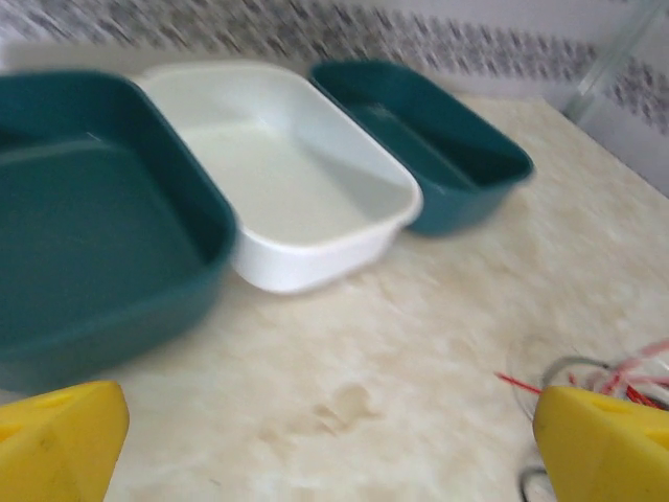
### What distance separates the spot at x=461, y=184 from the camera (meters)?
From where the picture was taken, the spot at x=461, y=184 is about 0.468m away.

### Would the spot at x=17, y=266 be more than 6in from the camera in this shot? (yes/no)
Yes.

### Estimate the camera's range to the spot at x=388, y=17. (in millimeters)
In this image, the depth of the spot at x=388, y=17 is roughly 527mm.

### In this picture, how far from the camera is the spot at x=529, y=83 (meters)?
The spot at x=529, y=83 has a depth from the camera of 0.701m.

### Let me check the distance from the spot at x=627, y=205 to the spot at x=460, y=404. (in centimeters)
Measured point to point, the spot at x=627, y=205 and the spot at x=460, y=404 are 43.8cm apart.

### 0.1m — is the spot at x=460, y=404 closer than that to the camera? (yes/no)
No.

